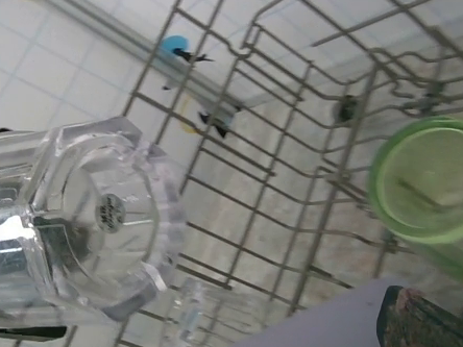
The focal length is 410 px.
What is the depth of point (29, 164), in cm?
12.4
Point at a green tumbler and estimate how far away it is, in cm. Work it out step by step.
Position in the image: (435, 175)
Edges: (434, 117), (434, 264)
Size in pixels = 264 - 117 = 147 px
Actual size ~ 7.4 cm
Distance from the camera = focal length * actual size / size in pixels = 410 * 7.4 / 147 = 20.6 cm
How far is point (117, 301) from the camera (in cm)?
12.3
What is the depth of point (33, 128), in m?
0.673
